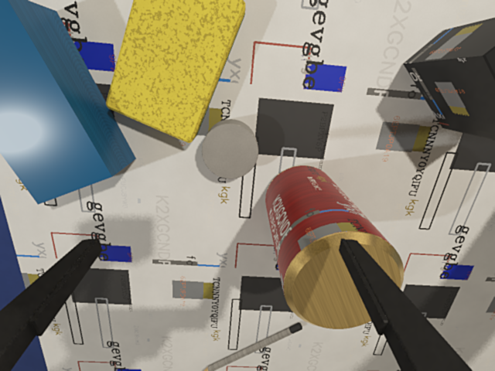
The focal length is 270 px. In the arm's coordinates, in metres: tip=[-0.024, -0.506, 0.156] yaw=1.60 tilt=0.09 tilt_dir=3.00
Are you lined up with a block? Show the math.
Block: at (52, 107)
Where the gripper would land: (229, 167)
Offset right in the picture ≈ -0.115 m
Offset up in the picture ≈ 0.048 m
Picture right, in the arm's axes = (cos(yaw), sin(yaw)) = (cos(1.60), sin(1.60)) = (-0.029, 1.000)
Picture up, in the arm's axes = (-sin(yaw), cos(yaw)) = (-1.000, -0.029)
Move = offset right × picture right + offset up × picture up = -0.115 × (-0.029, 1.000) + 0.048 × (-1.000, -0.029) = (-0.045, -0.116) m
New position = tip + move = (-0.024, -0.506) + (-0.045, -0.116) = (-0.069, -0.622) m
Distance to move = √((-0.045)² + (-0.116)²) = 0.124 m
Lined up (within 0.02 m)? 0.124 ≥ 0.02, so no
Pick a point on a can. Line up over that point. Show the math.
Can: at (315, 244)
Where the gripper would land: (229, 167)
Offset right in the picture ≈ 0.047 m
Offset up in the picture ≈ -0.011 m
Picture right, in the arm's axes = (cos(yaw), sin(yaw)) = (cos(1.60), sin(1.60)) = (-0.029, 1.000)
Picture up, in the arm's axes = (-sin(yaw), cos(yaw)) = (-1.000, -0.029)
Move = offset right × picture right + offset up × picture up = 0.047 × (-0.029, 1.000) + (-0.011) × (-1.000, -0.029) = (0.010, 0.047) m
New position = tip + move = (-0.024, -0.506) + (0.010, 0.047) = (-0.014, -0.459) m
Distance to move = √(0.010² + 0.047²) = 0.048 m
Lined up to begin with (within 0.02 m)? 0.048 ≥ 0.02, so no
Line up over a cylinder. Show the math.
Cylinder: at (230, 149)
Where the gripper would land: (229, 167)
Offset right in the picture ≈ 0.000 m
Offset up in the picture ≈ 0.015 m
Picture right, in the arm's axes = (cos(yaw), sin(yaw)) = (cos(1.60), sin(1.60)) = (-0.029, 1.000)
Picture up, in the arm's axes = (-sin(yaw), cos(yaw)) = (-1.000, -0.029)
Move = offset right × picture right + offset up × picture up = 0.000 × (-0.029, 1.000) + 0.015 × (-1.000, -0.029) = (-0.015, 0.000) m
New position = tip + move = (-0.024, -0.506) + (-0.015, 0.000) = (-0.039, -0.506) m
Distance to move = √((-0.015)² + 0.000²) = 0.015 m
Lined up to begin with (within 0.02 m)? 0.015 < 0.02, so yes
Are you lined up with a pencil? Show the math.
Pencil: at (254, 347)
Where the gripper would land: (229, 167)
Offset right in the picture ≈ 0.025 m
Offset up in the picture ≈ -0.231 m
Picture right, in the arm's axes = (cos(yaw), sin(yaw)) = (cos(1.60), sin(1.60)) = (-0.029, 1.000)
Picture up, in the arm's axes = (-sin(yaw), cos(yaw)) = (-1.000, -0.029)
Move = offset right × picture right + offset up × picture up = 0.025 × (-0.029, 1.000) + (-0.231) × (-1.000, -0.029) = (0.230, 0.032) m
New position = tip + move = (-0.024, -0.506) + (0.230, 0.032) = (0.206, -0.474) m
Distance to move = √(0.230² + 0.032²) = 0.232 m
Lined up (within 0.02 m)? 0.232 ≥ 0.02, so no
